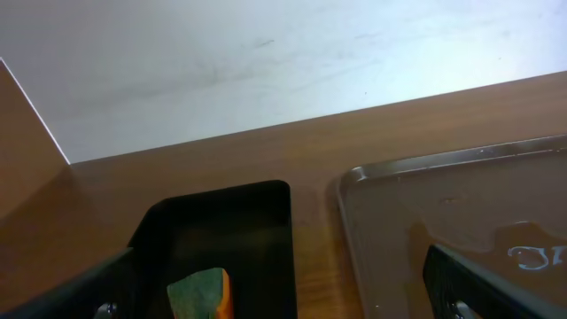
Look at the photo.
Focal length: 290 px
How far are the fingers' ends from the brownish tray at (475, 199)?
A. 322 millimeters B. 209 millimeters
A.
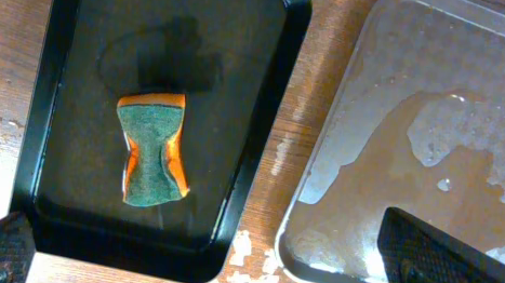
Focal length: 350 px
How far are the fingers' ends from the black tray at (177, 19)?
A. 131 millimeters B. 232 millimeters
B.
